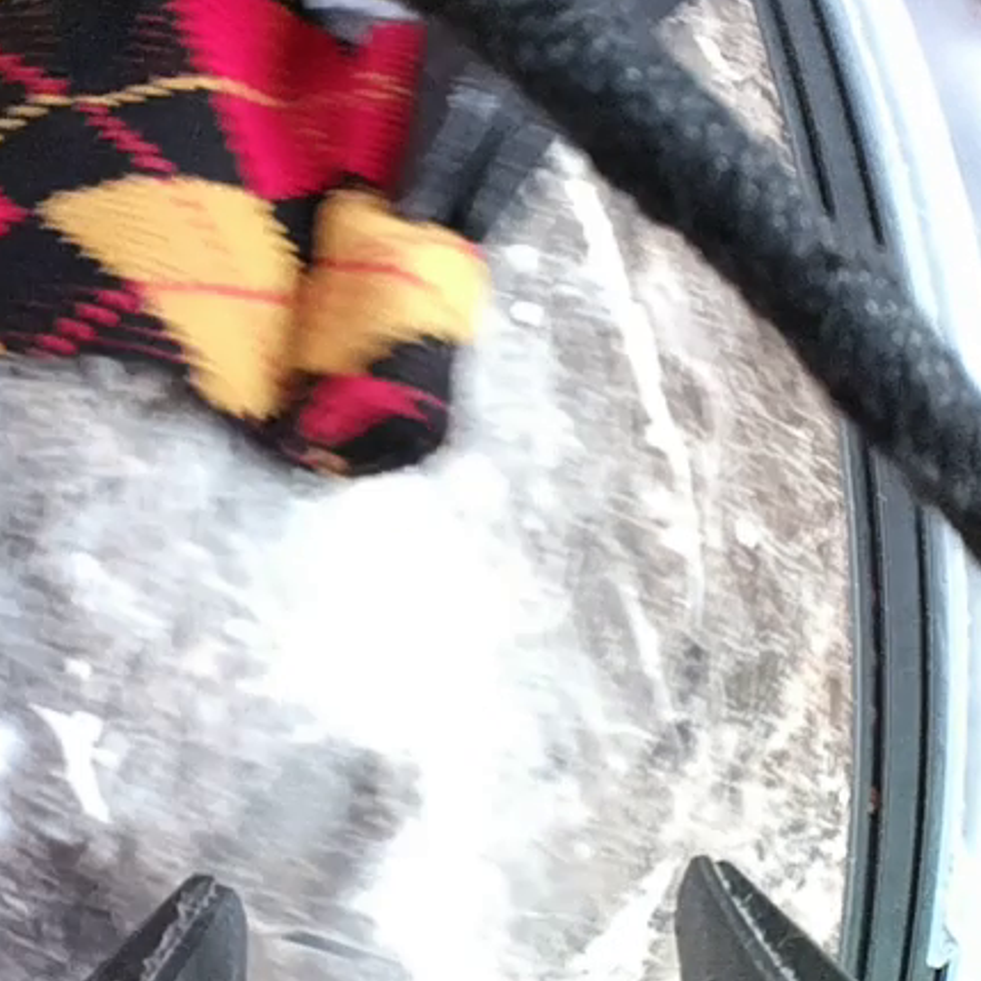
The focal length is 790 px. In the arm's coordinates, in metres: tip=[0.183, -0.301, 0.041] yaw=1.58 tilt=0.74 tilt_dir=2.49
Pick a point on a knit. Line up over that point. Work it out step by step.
Knit: pixel (49, 149)
Going straight down, the gripper lands at: (376, 853)
Error right in the image: about -0.056 m
Error up in the image: about 0.104 m
Image right, in the arm's axes = (cos(yaw), sin(yaw)) = (cos(1.58), sin(1.58)) = (-0.009, 1.000)
Image up, in the arm's axes = (-sin(yaw), cos(yaw)) = (-1.000, -0.009)
Move = error right * image right + error up * image up = -0.056 * (-0.009, 1.000) + 0.104 * (-1.000, -0.009) = (-0.103, -0.057) m
Target = tip + move = (0.183, -0.301) + (-0.103, -0.057) = (0.080, -0.358) m
Distance to move = sqrt((-0.103)^2 + (-0.057)^2) = 0.118 m
Lined up before moving (within 0.02 m)? 0.118 >= 0.02, so no
